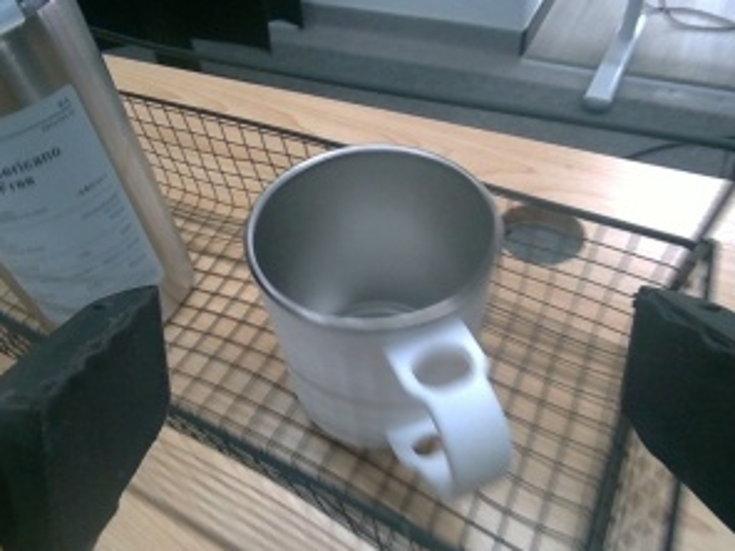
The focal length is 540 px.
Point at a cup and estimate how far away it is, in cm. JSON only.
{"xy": [376, 224], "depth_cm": 23.2}
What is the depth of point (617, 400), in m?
0.242
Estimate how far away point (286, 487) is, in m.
0.231
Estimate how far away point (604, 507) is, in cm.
21.3
